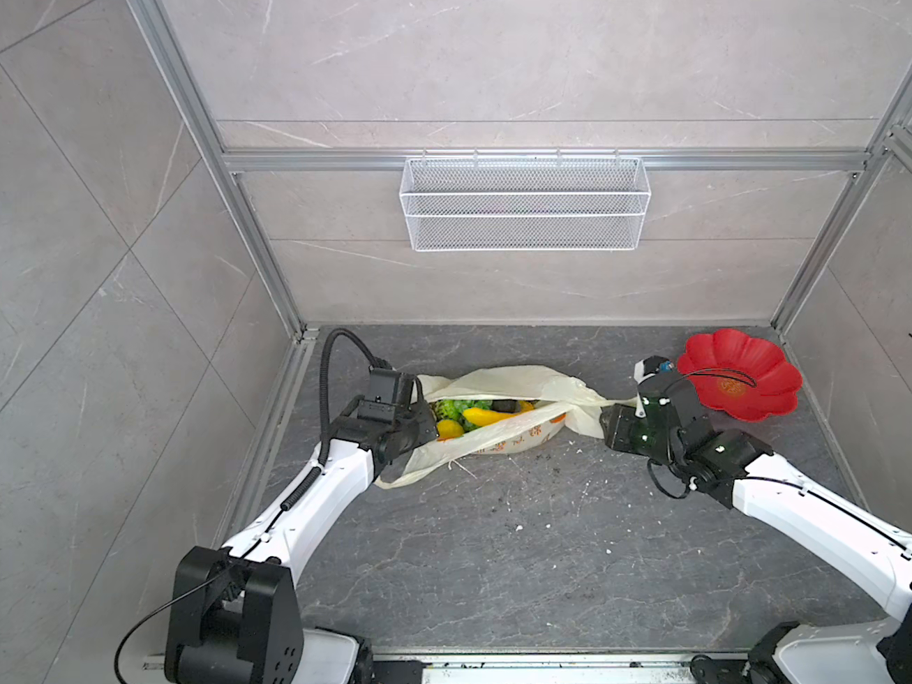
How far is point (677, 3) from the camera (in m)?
0.760
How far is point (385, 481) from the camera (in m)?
0.803
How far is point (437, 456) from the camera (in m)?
0.848
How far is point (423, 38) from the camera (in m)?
0.796
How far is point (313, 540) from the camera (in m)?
0.504
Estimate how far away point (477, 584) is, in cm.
85.0
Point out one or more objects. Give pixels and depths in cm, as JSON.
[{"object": "aluminium frame rail", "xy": [160, 28], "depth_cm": 76.6}, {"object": "white wire mesh basket", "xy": [443, 211], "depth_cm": 95.5}]
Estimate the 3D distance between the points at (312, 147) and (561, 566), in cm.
87.0
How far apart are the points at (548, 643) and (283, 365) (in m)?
0.862
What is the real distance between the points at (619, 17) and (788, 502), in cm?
72.8
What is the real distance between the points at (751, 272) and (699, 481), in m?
0.755
